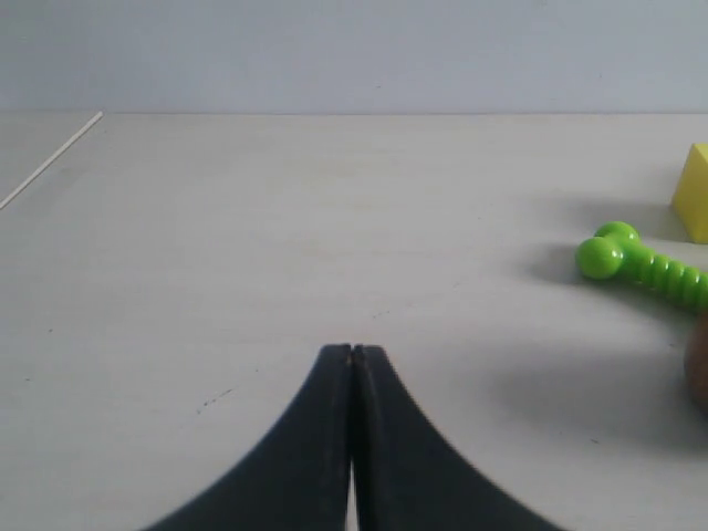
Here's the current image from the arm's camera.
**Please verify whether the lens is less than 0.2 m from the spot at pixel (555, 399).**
No

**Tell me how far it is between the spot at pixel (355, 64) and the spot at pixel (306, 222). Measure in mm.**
250 mm

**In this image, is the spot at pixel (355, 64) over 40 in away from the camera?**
No

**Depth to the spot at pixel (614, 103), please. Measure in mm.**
633 mm

